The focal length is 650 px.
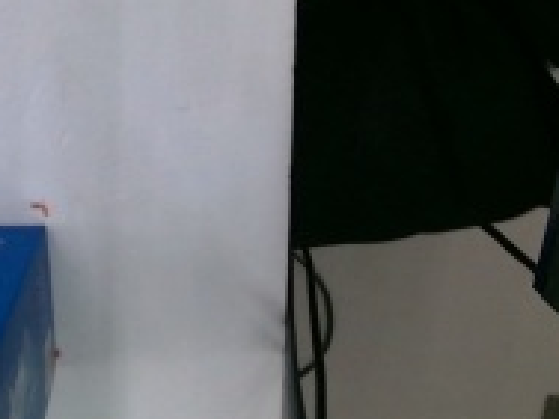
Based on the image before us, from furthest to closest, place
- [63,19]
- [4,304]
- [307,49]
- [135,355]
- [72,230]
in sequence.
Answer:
[307,49] → [135,355] → [72,230] → [63,19] → [4,304]

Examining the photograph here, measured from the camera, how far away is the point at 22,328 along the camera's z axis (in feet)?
0.974

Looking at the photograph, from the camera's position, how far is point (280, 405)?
1.437 feet

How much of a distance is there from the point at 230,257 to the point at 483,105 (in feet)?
0.644

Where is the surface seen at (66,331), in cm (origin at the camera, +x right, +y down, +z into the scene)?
(-13.2, 7.6, 39.1)

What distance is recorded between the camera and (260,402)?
433 mm

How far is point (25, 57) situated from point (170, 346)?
197 millimetres

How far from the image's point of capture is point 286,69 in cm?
36.2

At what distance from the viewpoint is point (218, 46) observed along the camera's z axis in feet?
1.147

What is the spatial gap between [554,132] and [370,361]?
84.1 centimetres

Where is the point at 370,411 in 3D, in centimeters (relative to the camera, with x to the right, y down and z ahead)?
(15.9, 37.0, 126.7)

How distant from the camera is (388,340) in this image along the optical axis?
1.216 m

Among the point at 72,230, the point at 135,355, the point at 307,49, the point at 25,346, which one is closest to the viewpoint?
the point at 25,346

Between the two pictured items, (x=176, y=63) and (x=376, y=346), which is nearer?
(x=176, y=63)

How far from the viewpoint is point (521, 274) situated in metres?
1.227

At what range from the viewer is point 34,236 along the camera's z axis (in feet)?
1.141

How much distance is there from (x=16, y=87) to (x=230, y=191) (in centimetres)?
13.6

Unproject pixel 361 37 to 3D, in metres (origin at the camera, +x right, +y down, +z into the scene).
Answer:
(0.056, -0.123, 0.464)

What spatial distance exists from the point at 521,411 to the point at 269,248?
110.6 centimetres

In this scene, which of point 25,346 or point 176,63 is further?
point 176,63

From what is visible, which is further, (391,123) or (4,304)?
(391,123)

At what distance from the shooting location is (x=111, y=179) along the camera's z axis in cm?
36.4

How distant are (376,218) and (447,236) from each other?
70.8 cm
